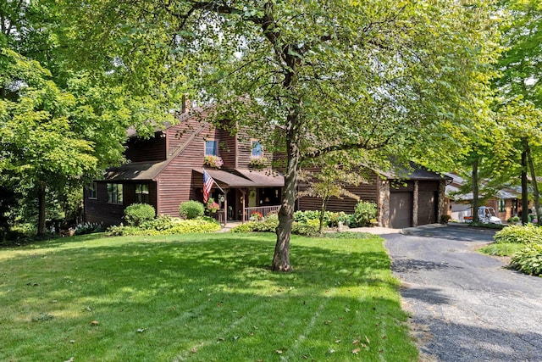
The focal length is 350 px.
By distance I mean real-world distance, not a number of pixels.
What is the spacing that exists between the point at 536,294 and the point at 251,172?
1814 cm

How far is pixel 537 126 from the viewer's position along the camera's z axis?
1152 cm

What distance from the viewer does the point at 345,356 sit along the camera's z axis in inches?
162

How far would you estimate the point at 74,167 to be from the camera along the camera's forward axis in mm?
13625

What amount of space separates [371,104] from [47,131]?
1171 cm

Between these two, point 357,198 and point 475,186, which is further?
point 475,186

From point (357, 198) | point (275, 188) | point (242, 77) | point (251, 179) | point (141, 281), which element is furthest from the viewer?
point (275, 188)

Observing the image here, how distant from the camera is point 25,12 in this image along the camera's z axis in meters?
14.7

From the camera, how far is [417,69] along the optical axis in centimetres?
745

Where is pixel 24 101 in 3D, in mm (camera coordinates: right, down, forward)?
(-8960, -2889, 12648)

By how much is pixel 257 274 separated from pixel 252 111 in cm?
436

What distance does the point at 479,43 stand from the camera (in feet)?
27.3

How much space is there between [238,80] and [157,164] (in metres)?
13.3

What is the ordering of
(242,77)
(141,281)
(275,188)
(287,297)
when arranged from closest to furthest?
(287,297)
(141,281)
(242,77)
(275,188)

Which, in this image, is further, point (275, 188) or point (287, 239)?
point (275, 188)

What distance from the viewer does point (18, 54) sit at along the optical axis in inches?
516

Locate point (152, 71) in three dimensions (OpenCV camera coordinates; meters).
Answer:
(-3.05, -2.80, 8.94)

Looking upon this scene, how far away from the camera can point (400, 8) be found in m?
7.85

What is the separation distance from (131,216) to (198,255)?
10157 millimetres

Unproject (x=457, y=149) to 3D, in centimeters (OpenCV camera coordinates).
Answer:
(468, -78, 873)

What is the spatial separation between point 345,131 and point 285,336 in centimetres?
443

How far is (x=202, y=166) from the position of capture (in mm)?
22562

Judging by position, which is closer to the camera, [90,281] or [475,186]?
[90,281]
